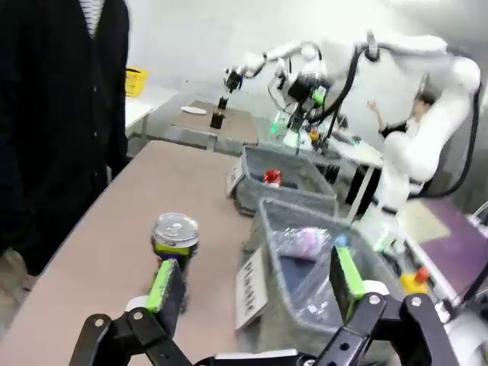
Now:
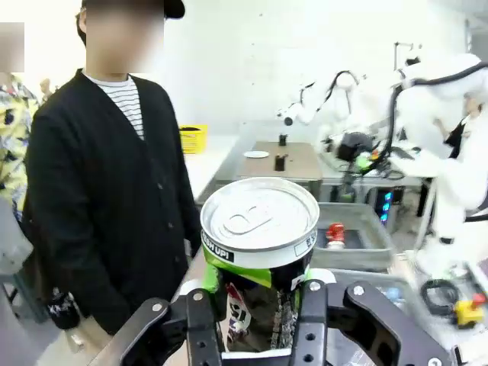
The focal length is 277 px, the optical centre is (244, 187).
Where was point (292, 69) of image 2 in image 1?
[247, 38]
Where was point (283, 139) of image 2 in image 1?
[223, 103]
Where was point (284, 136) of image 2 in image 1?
[225, 100]
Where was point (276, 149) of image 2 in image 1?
[214, 110]
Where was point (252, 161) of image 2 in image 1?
[188, 115]
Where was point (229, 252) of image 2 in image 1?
moved
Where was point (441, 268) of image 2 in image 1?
[382, 240]
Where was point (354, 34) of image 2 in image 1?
[319, 19]
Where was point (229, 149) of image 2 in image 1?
[167, 99]
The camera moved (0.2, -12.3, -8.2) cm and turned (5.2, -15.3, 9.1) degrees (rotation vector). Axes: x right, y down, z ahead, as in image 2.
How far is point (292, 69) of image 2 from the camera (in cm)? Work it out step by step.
Match in image 1: (247, 38)
Lens distortion: too large to triangulate
Depth by eye ≈ 310.1 cm
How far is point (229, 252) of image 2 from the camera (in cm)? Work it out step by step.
Match in image 1: it moved, so can't triangulate
Depth by eye ≈ 10.4 cm
